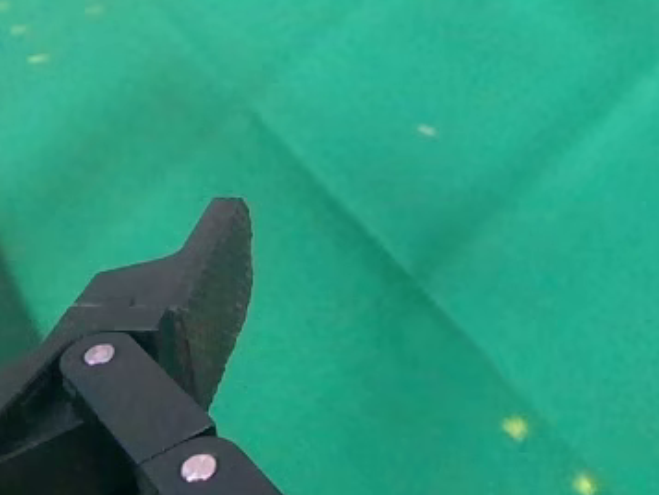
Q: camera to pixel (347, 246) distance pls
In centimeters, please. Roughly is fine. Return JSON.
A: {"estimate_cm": 63}
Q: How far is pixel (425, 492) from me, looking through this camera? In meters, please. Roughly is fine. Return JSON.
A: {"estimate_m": 0.53}
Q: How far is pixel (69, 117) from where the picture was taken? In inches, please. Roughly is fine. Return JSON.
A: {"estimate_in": 34}
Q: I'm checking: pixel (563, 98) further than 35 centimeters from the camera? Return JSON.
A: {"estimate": true}
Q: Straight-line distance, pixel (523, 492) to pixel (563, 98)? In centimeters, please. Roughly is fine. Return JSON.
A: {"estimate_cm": 28}
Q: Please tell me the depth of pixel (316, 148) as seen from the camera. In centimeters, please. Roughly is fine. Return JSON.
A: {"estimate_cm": 70}
